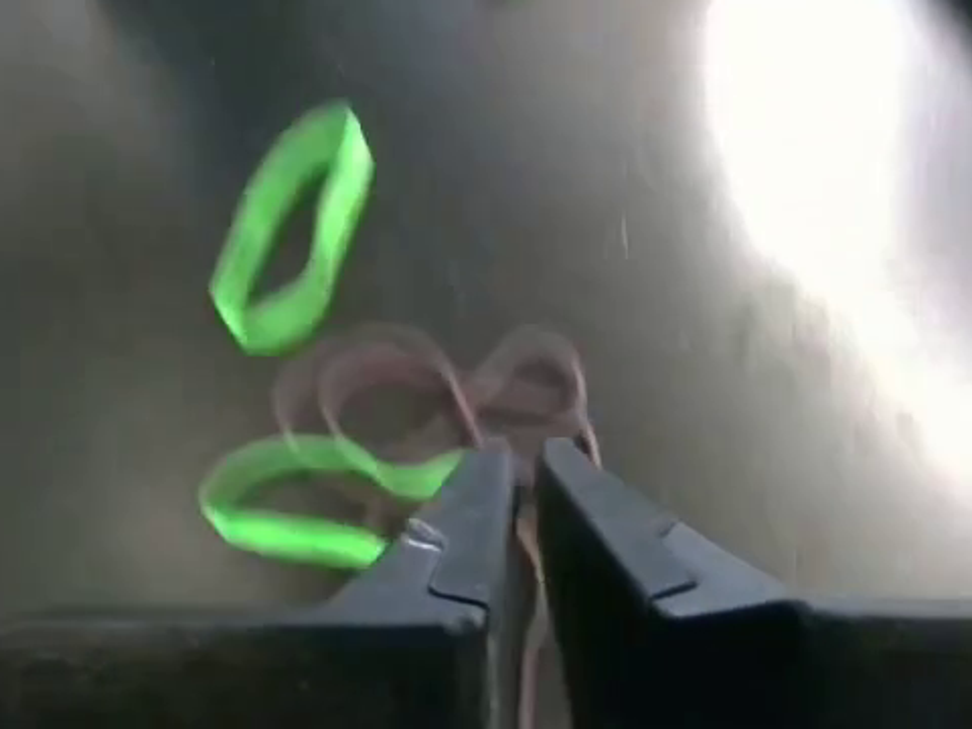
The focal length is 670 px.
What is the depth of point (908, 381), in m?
0.222
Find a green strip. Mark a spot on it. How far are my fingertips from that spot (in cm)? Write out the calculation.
Where the fingertips would meet: at (538, 478), depth ≈ 10.9 cm
Green strip: at (318, 148), depth ≈ 21.1 cm
Forward = object depth − fingertip depth = 21.1 − 10.9 = 10.2 cm
Right of the fingertips ≈ -6.0 cm
Down from the fingertips ≈ -8.7 cm
Total distance = √(forward² + right² + down²) = √(10.2² + (-6.0)² + (-8.7)²) = 14.7 cm
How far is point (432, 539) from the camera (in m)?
0.071
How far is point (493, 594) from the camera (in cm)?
6.3
